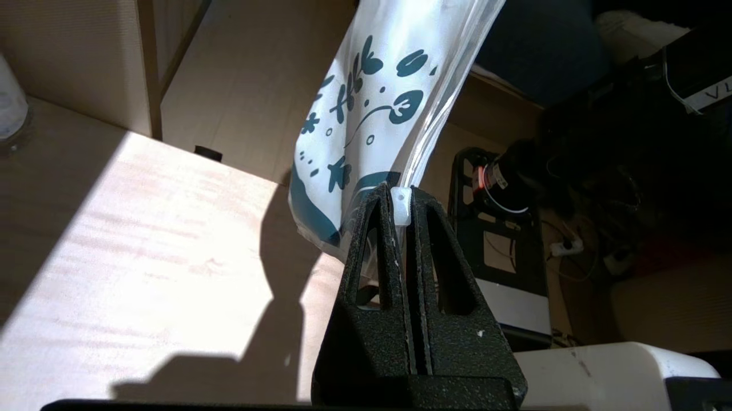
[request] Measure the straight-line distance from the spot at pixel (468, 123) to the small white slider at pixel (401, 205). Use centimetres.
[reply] About 148.9 cm, straight-line.
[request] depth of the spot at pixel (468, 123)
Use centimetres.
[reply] The spot at pixel (468, 123) sits about 150.1 cm away.
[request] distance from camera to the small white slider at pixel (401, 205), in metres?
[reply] 0.109 m or so.
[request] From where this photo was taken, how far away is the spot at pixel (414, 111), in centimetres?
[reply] 14.0 cm or so.
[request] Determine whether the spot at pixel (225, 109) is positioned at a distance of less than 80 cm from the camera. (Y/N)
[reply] N
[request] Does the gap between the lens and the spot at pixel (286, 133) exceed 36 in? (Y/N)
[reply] Y
